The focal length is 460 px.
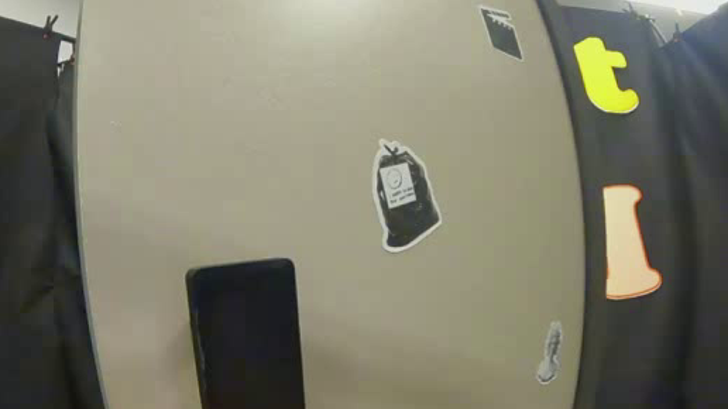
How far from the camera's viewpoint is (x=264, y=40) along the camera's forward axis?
169mm

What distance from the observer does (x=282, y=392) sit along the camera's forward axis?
0.421 ft

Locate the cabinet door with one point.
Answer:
[339,172]

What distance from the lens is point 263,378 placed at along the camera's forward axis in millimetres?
125

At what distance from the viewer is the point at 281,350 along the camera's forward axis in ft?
0.429
